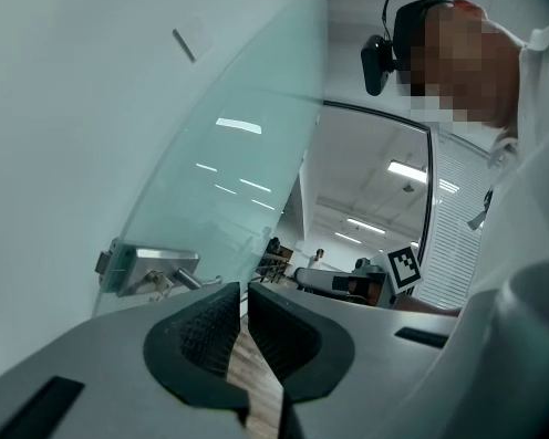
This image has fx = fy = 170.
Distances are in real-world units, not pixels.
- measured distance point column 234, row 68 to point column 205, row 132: 4.9 inches.
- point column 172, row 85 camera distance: 8.9 inches.
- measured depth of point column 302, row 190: 111.1 inches.
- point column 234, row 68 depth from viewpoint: 8.0 inches.
